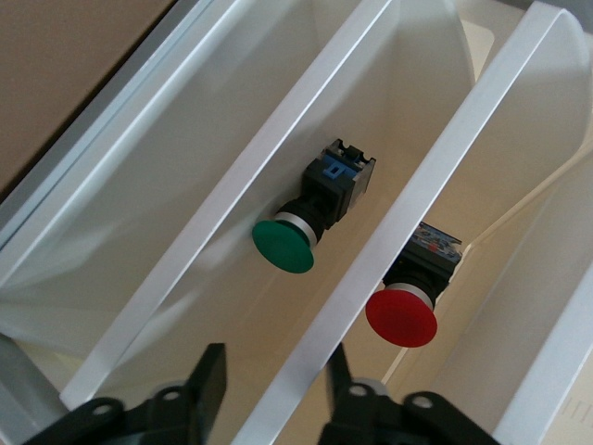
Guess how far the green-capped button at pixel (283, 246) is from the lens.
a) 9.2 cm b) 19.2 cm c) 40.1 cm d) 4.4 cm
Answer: b)
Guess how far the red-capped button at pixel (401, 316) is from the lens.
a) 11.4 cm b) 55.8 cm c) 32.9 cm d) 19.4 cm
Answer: d)
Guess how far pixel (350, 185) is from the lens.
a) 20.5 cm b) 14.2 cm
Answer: a)
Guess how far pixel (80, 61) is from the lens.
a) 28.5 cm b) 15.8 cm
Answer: b)
